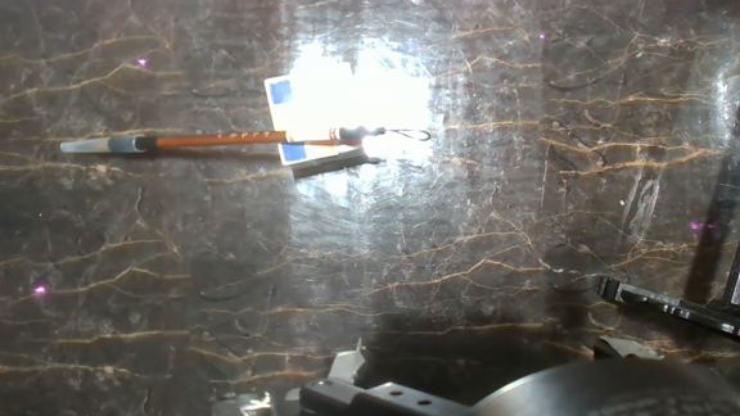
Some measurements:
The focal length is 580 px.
### Compute the depth of the spot at pixel x=705, y=298 in camera coordinates.
~420 mm

### What's the depth of the spot at pixel x=100, y=293 in this frame?
~429 mm

### Tell me how far into the scene the spot at pixel x=208, y=372 sits, measured from the camera.
~428 mm

### Camera-to-spot at pixel x=62, y=406 range?
~430 mm

### From the camera, how far is the spot at pixel x=93, y=298?
~429 mm

### Give the 3D distance separating the spot at pixel x=373, y=207 and the spot at pixel x=62, y=406.
~272 mm

